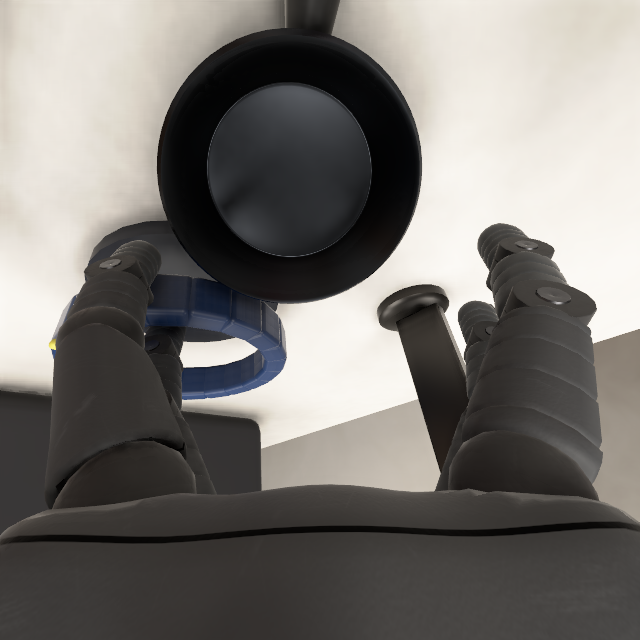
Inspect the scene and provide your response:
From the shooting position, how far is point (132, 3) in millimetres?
90

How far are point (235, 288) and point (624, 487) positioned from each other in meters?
2.653

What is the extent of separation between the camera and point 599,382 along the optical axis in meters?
1.974

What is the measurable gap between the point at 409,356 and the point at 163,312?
0.591 feet

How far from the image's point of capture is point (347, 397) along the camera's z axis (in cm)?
47.0

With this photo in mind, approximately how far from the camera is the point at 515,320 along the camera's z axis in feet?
0.224

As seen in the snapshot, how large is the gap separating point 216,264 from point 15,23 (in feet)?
0.298

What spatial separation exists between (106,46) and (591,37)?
173mm

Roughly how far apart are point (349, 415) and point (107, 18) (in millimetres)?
571

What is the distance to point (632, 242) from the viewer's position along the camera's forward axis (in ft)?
0.723

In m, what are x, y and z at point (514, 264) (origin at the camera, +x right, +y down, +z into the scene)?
(0.060, -0.017, 0.091)

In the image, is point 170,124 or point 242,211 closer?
point 170,124

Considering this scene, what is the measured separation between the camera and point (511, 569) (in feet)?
0.091

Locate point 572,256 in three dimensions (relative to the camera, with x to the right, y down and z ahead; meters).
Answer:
(0.192, -0.048, 0.226)

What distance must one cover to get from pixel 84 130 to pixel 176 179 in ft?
0.155

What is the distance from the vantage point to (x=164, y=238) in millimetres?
151

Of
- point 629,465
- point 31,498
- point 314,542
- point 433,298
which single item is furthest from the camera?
point 629,465

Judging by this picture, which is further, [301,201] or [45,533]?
[301,201]

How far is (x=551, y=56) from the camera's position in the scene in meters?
0.115

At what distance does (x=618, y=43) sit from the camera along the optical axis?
0.114 metres

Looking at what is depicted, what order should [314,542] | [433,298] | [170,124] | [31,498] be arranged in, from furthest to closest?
[31,498] → [433,298] → [170,124] → [314,542]

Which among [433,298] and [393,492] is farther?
[433,298]

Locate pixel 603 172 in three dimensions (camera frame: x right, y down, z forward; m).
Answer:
(0.156, -0.081, 0.164)
